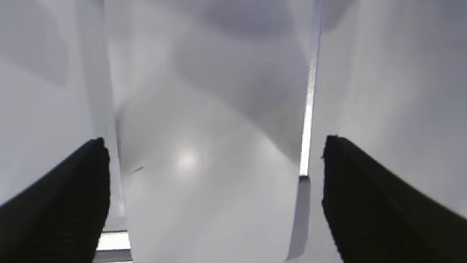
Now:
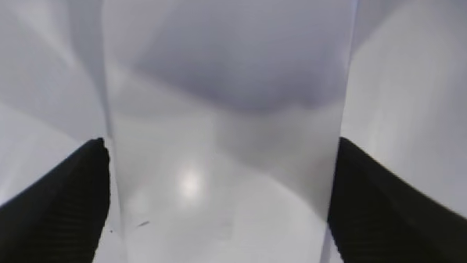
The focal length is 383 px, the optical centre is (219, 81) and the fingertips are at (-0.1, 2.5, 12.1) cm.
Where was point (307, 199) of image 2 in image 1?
[282, 145]
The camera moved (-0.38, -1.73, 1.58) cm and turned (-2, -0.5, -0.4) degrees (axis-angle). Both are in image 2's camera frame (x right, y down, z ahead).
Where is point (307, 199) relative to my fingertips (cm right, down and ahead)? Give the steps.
Same point in image 1: (282, 145)
Lens distortion: small
With the camera's turn undone = (282, 145) rotated by (2, 0.5, 0.4) degrees = (285, 132)
Parallax in y = 132 - 199 = -67 px
Pixels from centre = 132 - 81 = 51 px
Depth = (focal length * move down - pixels from centre * move ahead) / parallax = (383 * (-1.73) - 51 * 1.58) / (-67) = (-662.59 - 80.58) / (-67) = -743.17 / (-67) = 11.1 cm
Right of the camera = (x - centre x) * depth / focal length = (307 - 219) * 11.1 / 383 = 2.6 cm
Down from the camera = (y - centre y) * depth / focal length = (199 - 81) * 11.1 / 383 = 3.4 cm
From the fingertips = (right, down, depth) - fingertips = (2.6, 3.4, 11.1) - (-0.1, 2.5, 12.1) = (2.7, 0.9, -1.0) cm
If I closed now, would that point be between the fingertips? maybe
